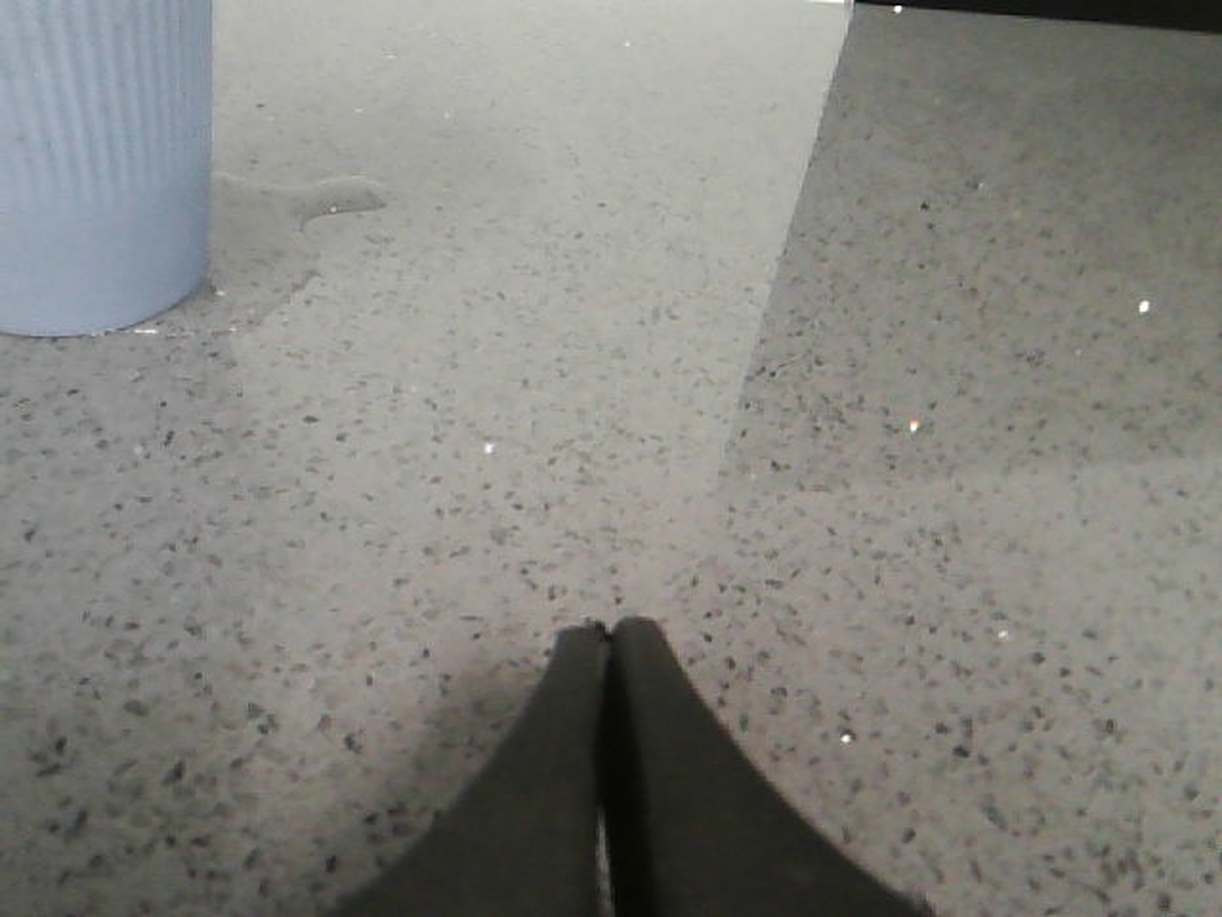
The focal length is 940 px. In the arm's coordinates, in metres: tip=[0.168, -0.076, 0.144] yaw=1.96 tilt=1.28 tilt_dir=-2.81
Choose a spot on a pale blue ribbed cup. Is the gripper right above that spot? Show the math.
Pale blue ribbed cup: pixel (104, 77)
Spot straight below the gripper: (580, 856)
Offset right in the picture ~ -0.100 m
Offset up in the picture ~ 0.102 m
Picture right, in the arm's axes = (cos(yaw), sin(yaw)) = (cos(1.96), sin(1.96)) = (-0.379, 0.925)
Picture up, in the arm's axes = (-sin(yaw), cos(yaw)) = (-0.925, -0.379)
Move = offset right * picture right + offset up * picture up = -0.100 * (-0.379, 0.925) + 0.102 * (-0.925, -0.379) = (-0.056, -0.131) m
New position = tip + move = (0.168, -0.076) + (-0.056, -0.131) = (0.112, -0.207) m
Distance to move = sqrt((-0.056)**2 + (-0.131)**2) = 0.142 m
Lined up (within 0.02 m)? 0.142 >= 0.02, so no
